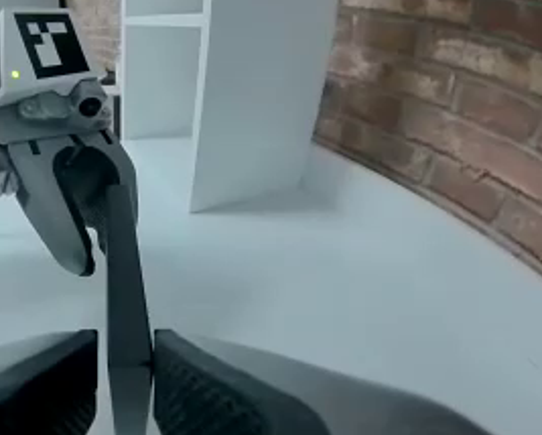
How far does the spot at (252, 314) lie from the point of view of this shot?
323 mm
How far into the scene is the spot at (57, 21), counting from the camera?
158 mm
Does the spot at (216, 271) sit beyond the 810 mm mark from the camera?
No
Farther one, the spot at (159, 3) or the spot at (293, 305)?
The spot at (159, 3)
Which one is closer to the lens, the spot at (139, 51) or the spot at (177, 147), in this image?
The spot at (139, 51)
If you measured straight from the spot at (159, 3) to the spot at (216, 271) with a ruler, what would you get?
500 mm
